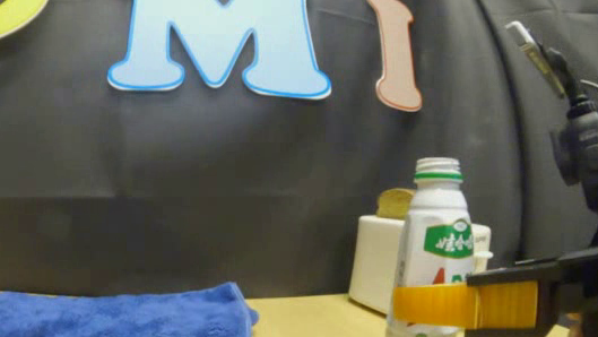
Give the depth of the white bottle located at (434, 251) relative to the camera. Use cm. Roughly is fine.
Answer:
26 centimeters from the camera.
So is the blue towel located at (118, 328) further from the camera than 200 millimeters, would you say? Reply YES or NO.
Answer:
YES
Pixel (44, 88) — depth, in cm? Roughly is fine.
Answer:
It's 48 centimeters away.
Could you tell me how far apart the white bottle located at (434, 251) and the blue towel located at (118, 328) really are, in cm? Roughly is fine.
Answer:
Just about 35 centimeters.
